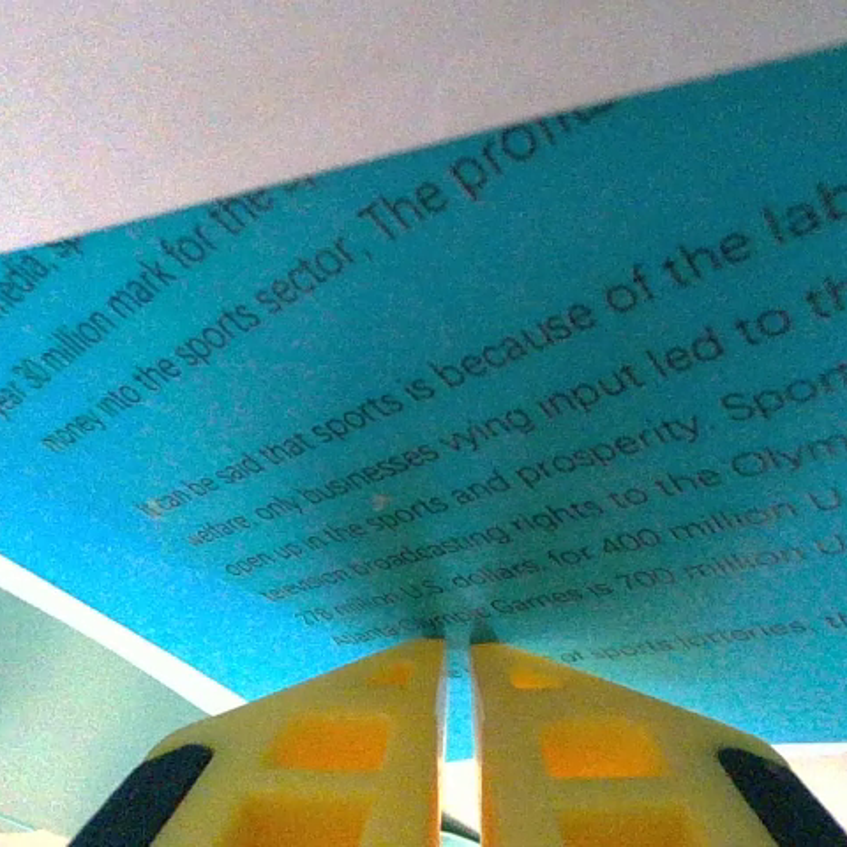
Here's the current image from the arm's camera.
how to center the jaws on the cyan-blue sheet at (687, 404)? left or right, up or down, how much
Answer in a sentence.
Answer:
It needs 16mm to the right and 50mm up.
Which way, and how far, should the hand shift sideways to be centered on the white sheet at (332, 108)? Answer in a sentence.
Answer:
It's 8mm to the left.
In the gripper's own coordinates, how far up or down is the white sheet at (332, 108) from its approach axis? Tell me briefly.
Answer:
Roughly 71mm up.
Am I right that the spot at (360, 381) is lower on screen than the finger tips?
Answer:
No.
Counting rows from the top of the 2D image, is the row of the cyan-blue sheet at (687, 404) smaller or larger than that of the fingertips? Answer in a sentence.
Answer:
The row number is smaller for the cyan-blue sheet at (687, 404).
